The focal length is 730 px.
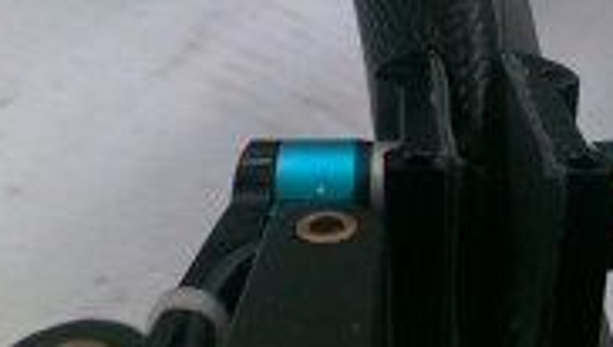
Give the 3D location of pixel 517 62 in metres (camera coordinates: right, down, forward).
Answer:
(0.034, -0.018, 0.112)

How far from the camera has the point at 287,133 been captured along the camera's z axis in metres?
0.29

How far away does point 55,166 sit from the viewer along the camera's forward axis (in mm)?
267

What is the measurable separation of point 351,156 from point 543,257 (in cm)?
2.6

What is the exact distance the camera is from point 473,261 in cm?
10.1

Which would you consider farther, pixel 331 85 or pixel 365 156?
pixel 331 85

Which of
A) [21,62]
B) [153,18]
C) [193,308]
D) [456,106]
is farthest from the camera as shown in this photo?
[153,18]

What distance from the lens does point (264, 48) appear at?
31.7 cm

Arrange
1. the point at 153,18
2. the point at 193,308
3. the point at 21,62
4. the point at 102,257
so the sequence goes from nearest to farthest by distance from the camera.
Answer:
the point at 193,308 → the point at 102,257 → the point at 21,62 → the point at 153,18

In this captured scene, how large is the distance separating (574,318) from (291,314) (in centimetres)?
3.9

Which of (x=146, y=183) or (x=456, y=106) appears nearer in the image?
(x=456, y=106)

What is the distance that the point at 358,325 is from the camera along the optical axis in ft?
0.20

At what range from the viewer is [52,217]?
25.5 cm

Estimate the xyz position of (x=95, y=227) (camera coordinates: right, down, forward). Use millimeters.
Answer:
(-68, 17, 254)

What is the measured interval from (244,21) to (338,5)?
0.155 ft

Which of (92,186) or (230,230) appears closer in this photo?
(230,230)

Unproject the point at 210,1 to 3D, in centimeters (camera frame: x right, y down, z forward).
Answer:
(-4.2, -7.7, 33.1)

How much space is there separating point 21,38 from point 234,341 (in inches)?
10.68

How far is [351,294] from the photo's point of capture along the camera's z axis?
0.217 feet

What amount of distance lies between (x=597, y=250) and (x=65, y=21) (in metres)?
0.28

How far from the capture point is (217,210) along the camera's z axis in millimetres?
264

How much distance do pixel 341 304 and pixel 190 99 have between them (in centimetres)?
23.7

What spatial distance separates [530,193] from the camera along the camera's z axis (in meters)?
0.09
